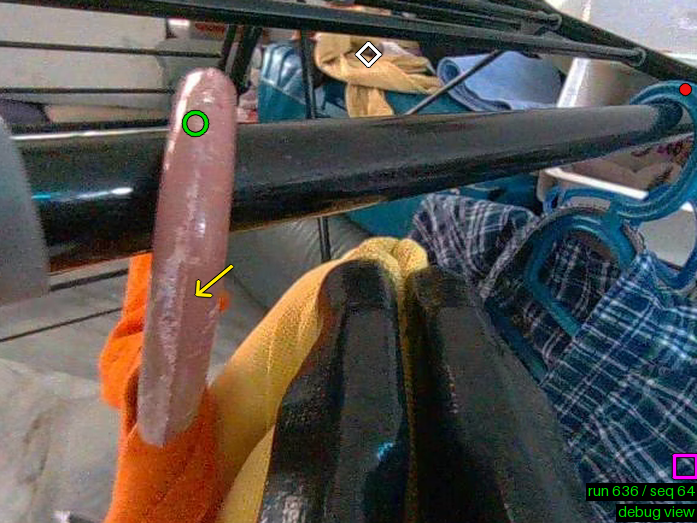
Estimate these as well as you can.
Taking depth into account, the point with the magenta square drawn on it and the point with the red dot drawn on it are 175 millimetres apart.
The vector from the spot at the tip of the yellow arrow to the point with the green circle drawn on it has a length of 25 millimetres.
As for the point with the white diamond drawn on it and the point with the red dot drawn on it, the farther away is the point with the white diamond drawn on it.
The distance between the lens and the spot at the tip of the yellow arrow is 69 millimetres.
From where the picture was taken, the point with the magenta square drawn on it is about 225 millimetres away.
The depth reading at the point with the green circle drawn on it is 71 millimetres.
